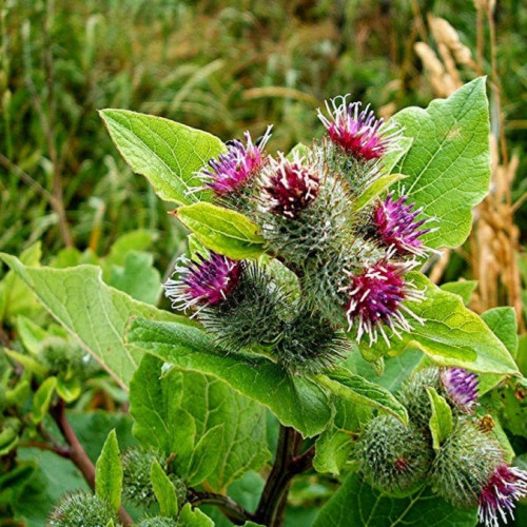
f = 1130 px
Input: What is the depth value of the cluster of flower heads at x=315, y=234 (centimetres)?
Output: Maybe 33 cm.
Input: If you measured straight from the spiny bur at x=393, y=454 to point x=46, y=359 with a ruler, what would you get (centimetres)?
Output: Best guess: 17 cm.
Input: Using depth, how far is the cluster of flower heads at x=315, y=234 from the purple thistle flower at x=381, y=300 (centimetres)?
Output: Around 3 cm.
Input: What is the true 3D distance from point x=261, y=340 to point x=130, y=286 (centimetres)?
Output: I get 19 cm.
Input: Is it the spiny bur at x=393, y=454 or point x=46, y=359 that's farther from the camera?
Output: That's point x=46, y=359.
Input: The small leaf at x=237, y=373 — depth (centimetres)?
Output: It's 34 cm away.
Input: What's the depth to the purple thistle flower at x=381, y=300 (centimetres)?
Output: It's 33 cm away.
